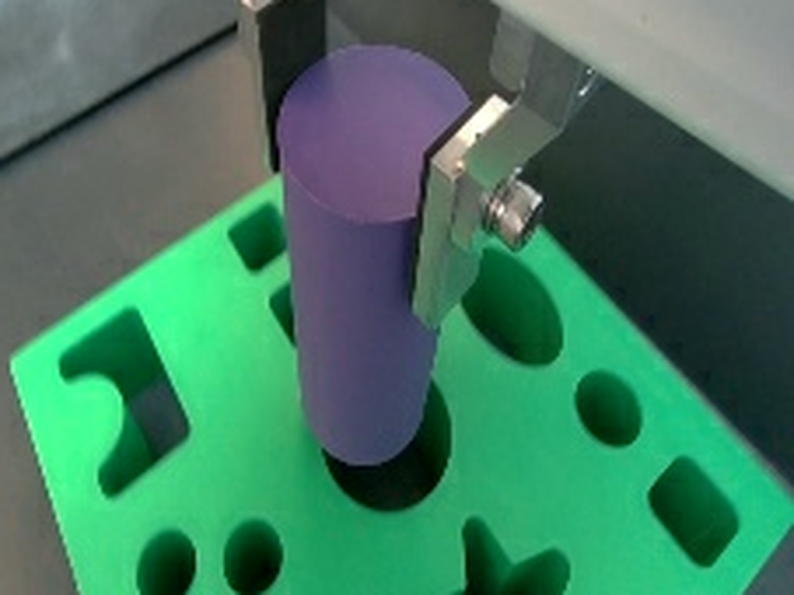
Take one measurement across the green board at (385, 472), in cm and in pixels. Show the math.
Real size: about 28.2 cm
Edge pixels: (43, 472), (764, 472)
Apparent size = 764 - 43 = 721 px
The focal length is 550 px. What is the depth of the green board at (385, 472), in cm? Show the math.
Distance from the camera = focal length * real size / apparent size = 550 * 28.2 / 721 = 21.5 cm
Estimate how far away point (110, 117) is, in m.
0.385
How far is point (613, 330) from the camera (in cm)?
23.8
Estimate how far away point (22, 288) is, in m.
0.321
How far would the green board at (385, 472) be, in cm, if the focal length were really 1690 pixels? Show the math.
Distance from the camera = focal length * real size / apparent size = 1690 * 28.2 / 721 = 66.1 cm
